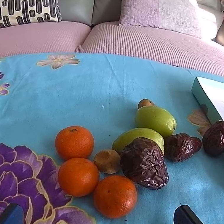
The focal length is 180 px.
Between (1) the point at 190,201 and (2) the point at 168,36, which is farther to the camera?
(2) the point at 168,36

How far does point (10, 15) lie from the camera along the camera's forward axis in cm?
66.5

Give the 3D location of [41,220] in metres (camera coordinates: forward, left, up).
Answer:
(0.121, 0.057, -0.086)

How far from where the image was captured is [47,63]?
1.156 feet

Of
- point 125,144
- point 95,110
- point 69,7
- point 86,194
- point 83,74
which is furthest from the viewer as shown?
point 69,7

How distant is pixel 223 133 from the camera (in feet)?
0.615

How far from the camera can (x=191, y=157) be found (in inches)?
7.75

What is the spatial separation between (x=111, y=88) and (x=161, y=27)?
0.589 metres

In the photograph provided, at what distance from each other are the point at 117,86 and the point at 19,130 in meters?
0.169

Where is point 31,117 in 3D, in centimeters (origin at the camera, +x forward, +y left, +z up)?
(22.2, 10.4, -0.4)

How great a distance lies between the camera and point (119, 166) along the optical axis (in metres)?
0.165

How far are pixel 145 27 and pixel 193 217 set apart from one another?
2.455 feet

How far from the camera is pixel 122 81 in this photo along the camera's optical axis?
0.314 meters

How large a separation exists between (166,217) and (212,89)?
271 mm

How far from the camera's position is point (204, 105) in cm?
26.9

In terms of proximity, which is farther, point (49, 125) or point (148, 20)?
point (148, 20)

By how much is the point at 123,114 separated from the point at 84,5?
855 millimetres

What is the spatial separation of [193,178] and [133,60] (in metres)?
0.286

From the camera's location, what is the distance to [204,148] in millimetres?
207

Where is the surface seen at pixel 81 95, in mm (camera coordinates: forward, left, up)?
(270, 45, 26)

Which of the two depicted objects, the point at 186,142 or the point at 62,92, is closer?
the point at 186,142

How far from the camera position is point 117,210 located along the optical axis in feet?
0.406

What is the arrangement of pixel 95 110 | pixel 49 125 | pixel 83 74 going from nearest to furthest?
pixel 49 125 → pixel 95 110 → pixel 83 74
